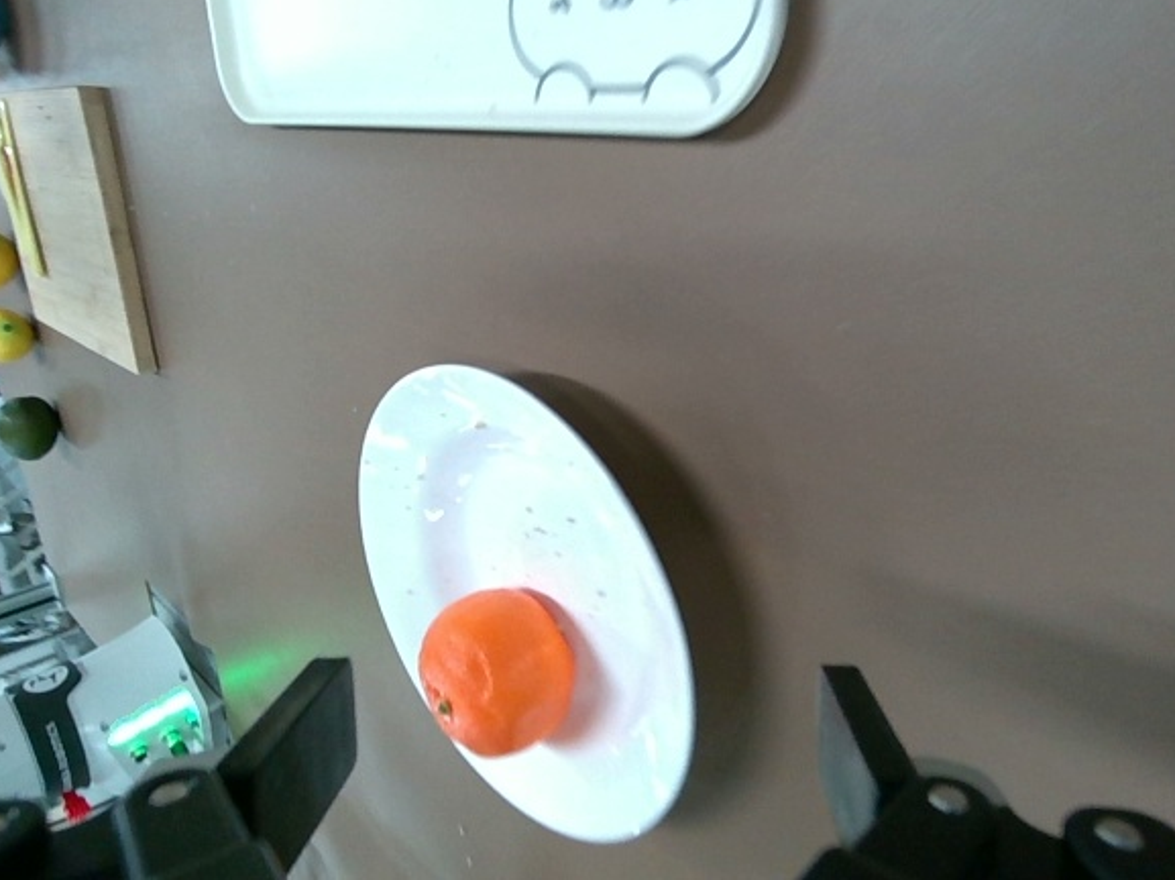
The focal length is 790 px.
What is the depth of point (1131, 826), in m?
0.095
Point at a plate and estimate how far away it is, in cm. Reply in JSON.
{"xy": [483, 493], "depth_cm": 38.7}
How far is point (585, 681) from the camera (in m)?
0.366
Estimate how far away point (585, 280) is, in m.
0.318
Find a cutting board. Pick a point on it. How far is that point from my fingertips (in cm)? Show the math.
Where the fingertips would meet: pixel (592, 681), depth: about 16.4 cm
Cutting board: pixel (90, 300), depth: about 72.4 cm
Ahead = object depth - fingertip depth = 72.4 - 16.4 = 56.0 cm
Right of the fingertips: about -50.3 cm
Down from the fingertips: about -14.7 cm
Total distance = sqrt(ahead^2 + right^2 + down^2) = sqrt(56.0^2 + (-50.3)^2 + (-14.7)^2) = 76.7 cm
